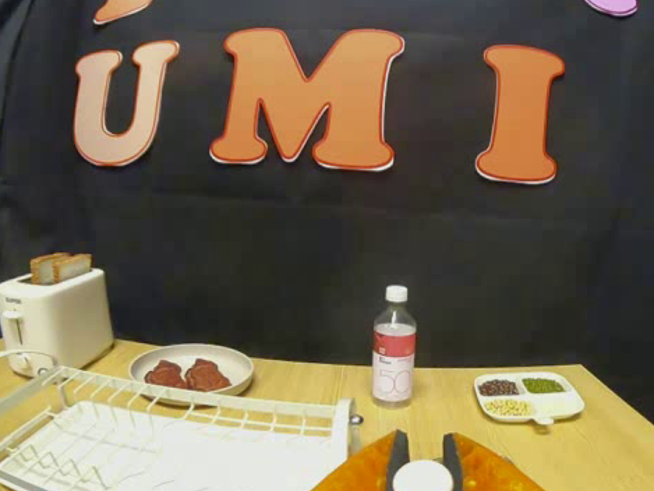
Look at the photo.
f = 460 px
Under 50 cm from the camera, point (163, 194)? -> No.
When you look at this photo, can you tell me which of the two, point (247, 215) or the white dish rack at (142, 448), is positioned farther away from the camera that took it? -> Point (247, 215).
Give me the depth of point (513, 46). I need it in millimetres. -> 728 mm.
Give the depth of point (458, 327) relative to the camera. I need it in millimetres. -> 807 mm.
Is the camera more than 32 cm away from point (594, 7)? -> Yes.
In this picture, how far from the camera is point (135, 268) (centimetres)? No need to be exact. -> 90 cm.
